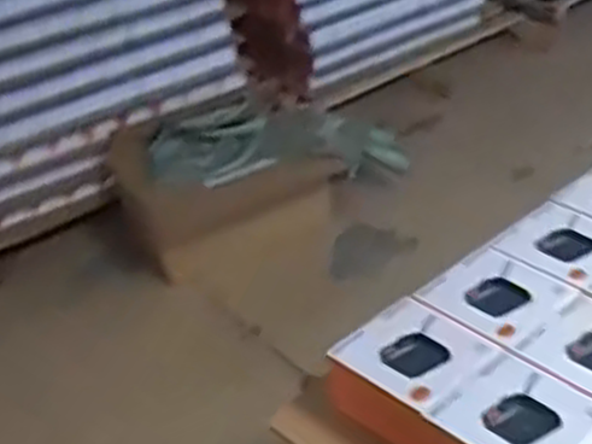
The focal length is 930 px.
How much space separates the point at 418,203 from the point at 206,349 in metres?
0.692

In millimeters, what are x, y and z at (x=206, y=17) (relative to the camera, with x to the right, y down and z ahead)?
(-212, -503, 2421)

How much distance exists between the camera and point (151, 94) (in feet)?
7.899

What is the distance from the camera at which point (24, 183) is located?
2.324 m

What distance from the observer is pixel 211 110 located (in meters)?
2.439

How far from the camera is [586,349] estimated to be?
0.699 metres

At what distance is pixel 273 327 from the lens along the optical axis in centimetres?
229.5

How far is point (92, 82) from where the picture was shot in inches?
92.09

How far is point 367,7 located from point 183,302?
43.31 inches

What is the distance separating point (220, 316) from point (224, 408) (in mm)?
223

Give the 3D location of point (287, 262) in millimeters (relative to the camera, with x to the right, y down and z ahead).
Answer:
(-18, 101, 2324)

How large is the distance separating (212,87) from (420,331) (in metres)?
1.763

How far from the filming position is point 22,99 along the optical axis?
2.285m

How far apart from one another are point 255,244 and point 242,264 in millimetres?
58

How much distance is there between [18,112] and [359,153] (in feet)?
2.596

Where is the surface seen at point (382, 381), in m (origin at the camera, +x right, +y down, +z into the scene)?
(0.066, 0.123, 0.711)

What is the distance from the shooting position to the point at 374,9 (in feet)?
9.376

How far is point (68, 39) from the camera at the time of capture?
2.305 metres
